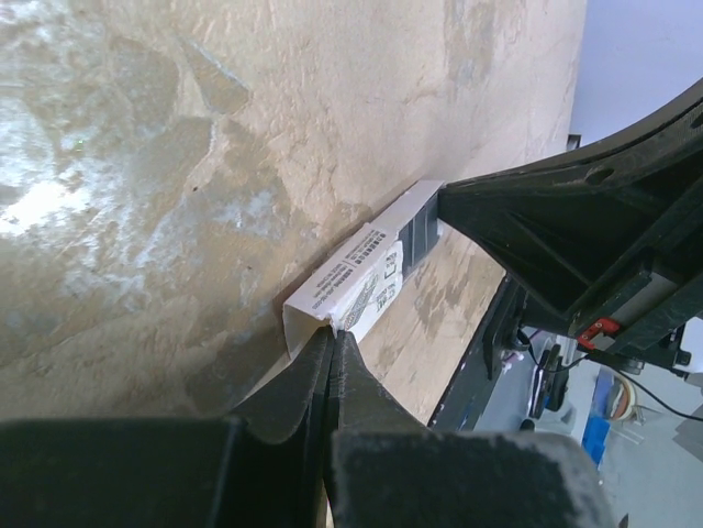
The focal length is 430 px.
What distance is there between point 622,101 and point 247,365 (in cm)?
61.7

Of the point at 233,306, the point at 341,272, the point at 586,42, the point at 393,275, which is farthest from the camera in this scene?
the point at 586,42

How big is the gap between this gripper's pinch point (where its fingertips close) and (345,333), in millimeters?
15

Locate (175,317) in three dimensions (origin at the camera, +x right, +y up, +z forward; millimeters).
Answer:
(-47, -13, 108)

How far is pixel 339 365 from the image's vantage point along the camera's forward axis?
105 mm

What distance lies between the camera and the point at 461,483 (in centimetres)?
3.0

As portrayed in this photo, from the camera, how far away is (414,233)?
7.35 inches

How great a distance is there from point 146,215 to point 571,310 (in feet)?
0.544

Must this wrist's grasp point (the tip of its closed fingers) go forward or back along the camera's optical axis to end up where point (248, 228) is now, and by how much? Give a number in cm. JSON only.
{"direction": "back", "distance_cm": 2.5}

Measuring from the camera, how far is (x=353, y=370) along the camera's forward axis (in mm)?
101

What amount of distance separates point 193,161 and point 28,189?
0.116 feet

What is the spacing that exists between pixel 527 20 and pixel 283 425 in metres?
0.337

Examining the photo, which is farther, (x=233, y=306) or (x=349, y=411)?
(x=233, y=306)

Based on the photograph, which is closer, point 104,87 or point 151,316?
point 104,87

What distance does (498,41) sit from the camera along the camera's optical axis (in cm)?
26.1

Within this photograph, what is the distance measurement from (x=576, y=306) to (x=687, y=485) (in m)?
2.785

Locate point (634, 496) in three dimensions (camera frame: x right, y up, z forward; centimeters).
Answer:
(146.2, -121.3, 224.4)

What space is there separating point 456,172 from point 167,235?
0.188 m

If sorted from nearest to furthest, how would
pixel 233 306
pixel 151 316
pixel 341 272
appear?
pixel 151 316
pixel 233 306
pixel 341 272

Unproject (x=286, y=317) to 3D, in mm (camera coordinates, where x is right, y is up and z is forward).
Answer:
(-24, -16, 141)

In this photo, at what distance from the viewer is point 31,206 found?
3.02 inches

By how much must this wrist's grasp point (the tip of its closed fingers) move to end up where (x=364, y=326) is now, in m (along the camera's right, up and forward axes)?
(0.010, 0.002, 0.013)

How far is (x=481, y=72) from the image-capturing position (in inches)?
9.82

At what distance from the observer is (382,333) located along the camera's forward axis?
216mm

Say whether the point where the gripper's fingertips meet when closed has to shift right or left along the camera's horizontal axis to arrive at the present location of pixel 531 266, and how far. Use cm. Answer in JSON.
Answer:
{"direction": "right", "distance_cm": 8.7}

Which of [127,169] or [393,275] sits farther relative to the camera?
[393,275]

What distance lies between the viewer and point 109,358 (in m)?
0.096
